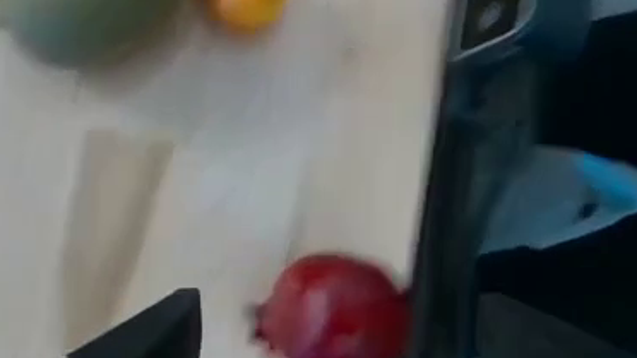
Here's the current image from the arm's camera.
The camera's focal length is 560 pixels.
> Which of the black frame rail near x=440, y=254 and the red ball near x=333, y=319 is the camera farther from? Answer in JSON.
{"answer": "black frame rail"}
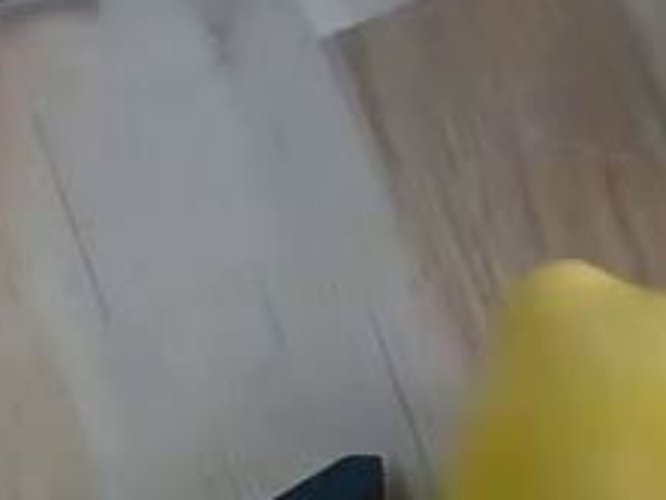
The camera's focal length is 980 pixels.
> Which of point x=543, y=82 and point x=664, y=405 is the camera farther from? Answer in JSON.
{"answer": "point x=543, y=82"}
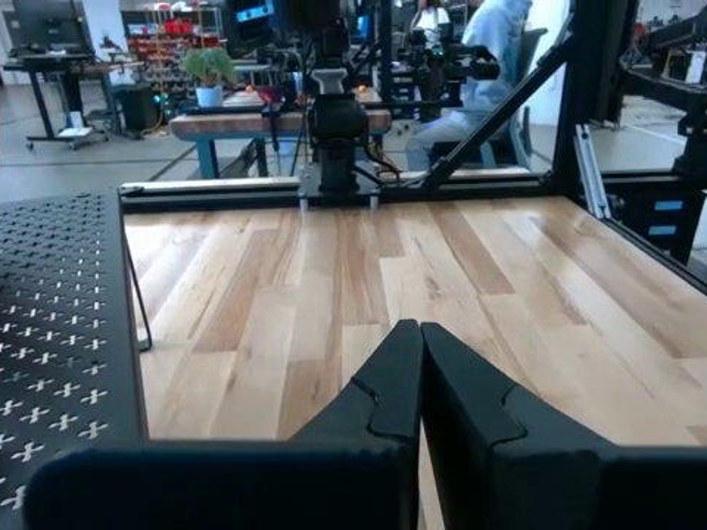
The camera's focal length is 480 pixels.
> Which of the bare table near x=492, y=295 and point x=491, y=196 is the camera farther from? Answer in JSON.
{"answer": "point x=491, y=196"}
